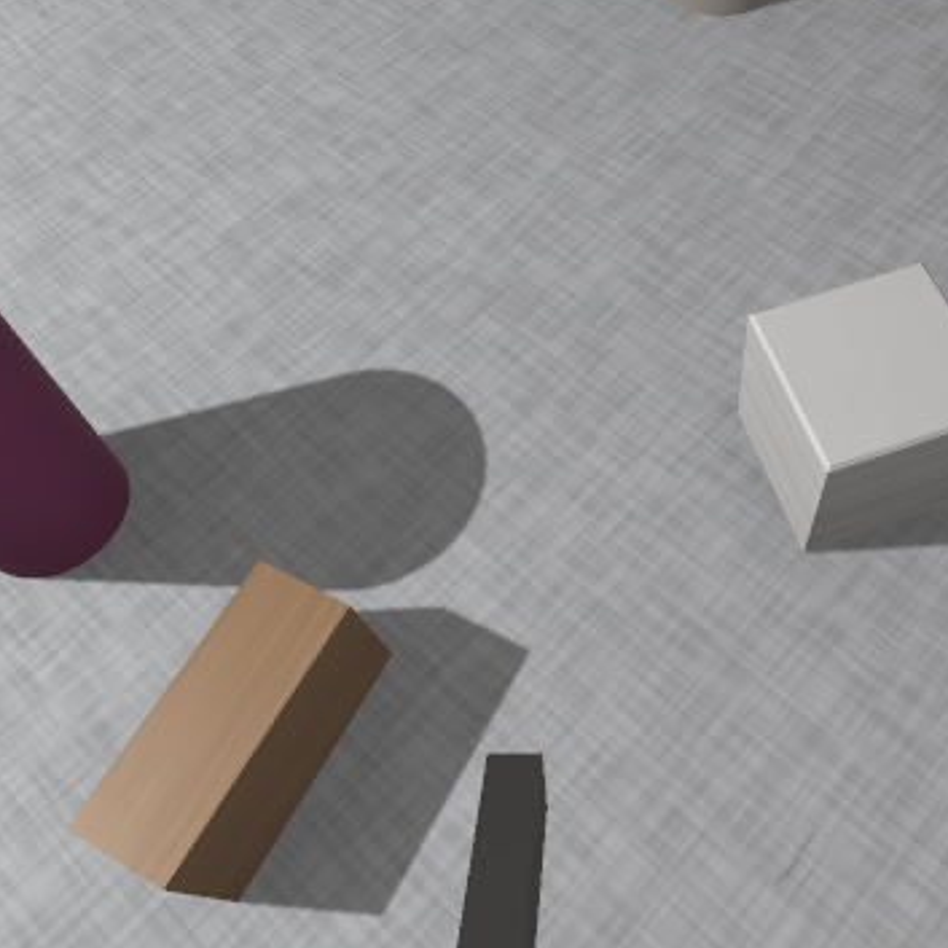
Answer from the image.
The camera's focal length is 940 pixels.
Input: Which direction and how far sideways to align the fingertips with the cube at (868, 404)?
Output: 4.2 cm right
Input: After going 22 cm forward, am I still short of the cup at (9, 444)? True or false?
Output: false
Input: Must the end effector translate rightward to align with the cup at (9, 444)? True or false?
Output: false
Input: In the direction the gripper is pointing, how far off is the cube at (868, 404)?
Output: 12.9 cm
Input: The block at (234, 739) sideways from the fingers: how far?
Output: 11.1 cm left
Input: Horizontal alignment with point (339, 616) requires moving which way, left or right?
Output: left
